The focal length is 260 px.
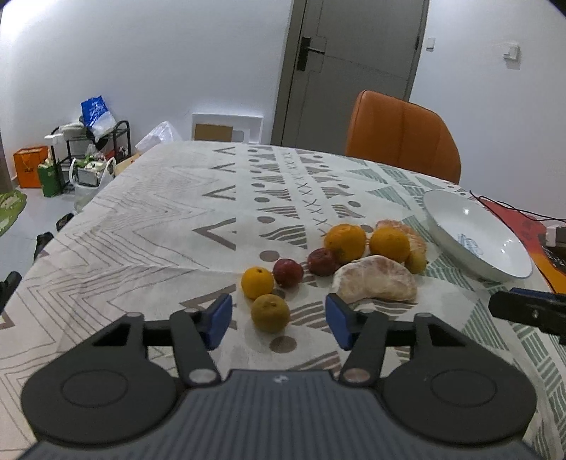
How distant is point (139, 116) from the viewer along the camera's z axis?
57.56 inches

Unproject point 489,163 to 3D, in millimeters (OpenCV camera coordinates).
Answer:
(948, -329, 882)

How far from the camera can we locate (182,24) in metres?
1.138

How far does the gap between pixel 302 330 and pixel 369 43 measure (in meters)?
1.784

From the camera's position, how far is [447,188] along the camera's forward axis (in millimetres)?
509

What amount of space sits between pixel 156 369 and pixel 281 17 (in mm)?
1752

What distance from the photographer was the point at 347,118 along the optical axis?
159.0cm

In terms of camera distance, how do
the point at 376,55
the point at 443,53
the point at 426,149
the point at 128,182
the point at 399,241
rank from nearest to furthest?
the point at 399,241 → the point at 128,182 → the point at 426,149 → the point at 443,53 → the point at 376,55

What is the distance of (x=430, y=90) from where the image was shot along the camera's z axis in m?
1.255

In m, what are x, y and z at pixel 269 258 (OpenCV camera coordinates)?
(-0.010, 0.020, 0.243)

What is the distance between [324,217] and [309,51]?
59.40 inches

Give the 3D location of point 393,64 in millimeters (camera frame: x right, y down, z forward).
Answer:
(752, -1140, 1357)

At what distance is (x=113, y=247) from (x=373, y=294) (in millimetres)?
244

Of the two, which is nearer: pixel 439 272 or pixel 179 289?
pixel 179 289

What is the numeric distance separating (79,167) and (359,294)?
171.9 centimetres

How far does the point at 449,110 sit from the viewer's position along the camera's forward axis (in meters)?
1.122

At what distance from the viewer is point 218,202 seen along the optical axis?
0.987 feet

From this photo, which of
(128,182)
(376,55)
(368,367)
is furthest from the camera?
(376,55)

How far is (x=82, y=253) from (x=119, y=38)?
1808 mm

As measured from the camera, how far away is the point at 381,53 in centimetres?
131.7

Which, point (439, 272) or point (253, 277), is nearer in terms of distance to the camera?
point (253, 277)

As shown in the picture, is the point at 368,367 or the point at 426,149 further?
the point at 426,149

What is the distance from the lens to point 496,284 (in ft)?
0.851
